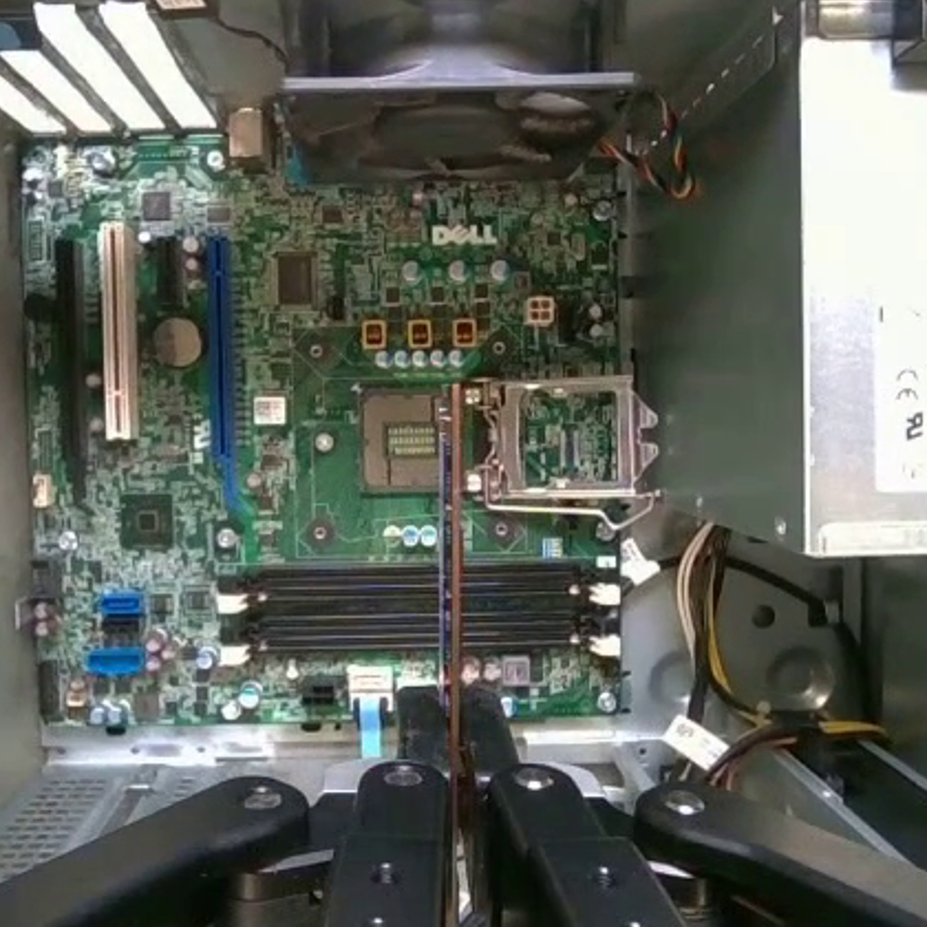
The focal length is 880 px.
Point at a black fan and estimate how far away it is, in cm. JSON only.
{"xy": [427, 82], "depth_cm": 21.5}
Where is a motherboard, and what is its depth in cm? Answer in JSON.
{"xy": [250, 338], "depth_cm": 36.0}
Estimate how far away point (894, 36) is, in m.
0.211
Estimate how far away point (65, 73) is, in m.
0.290
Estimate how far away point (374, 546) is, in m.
0.363
